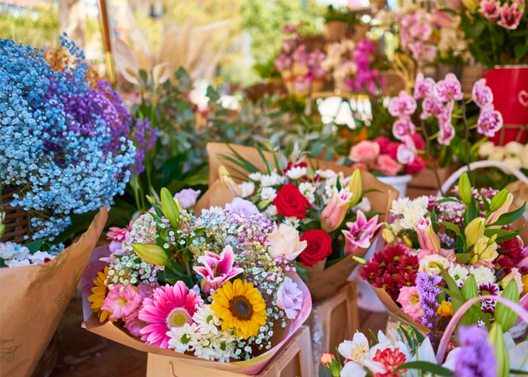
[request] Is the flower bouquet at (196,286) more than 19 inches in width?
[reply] no
